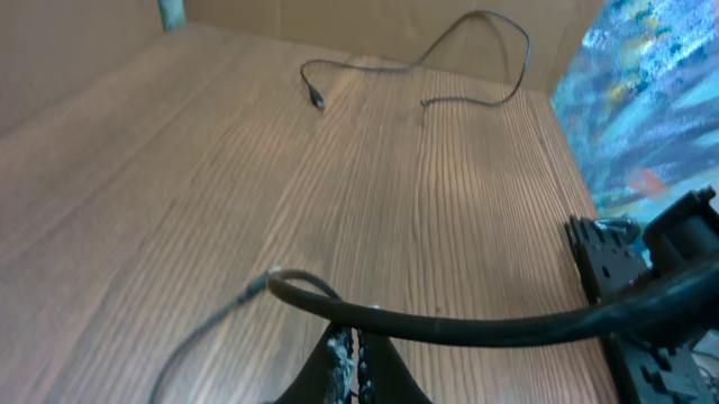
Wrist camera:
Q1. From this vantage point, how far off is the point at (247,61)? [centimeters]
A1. ~70.3 cm

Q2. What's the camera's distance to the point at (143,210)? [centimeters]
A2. ~41.4 cm

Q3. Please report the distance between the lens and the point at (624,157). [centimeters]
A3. ~87.4 cm

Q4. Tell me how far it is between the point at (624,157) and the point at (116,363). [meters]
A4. ~1.045 m

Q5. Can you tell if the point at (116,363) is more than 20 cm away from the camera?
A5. yep

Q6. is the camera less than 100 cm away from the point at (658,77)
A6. yep

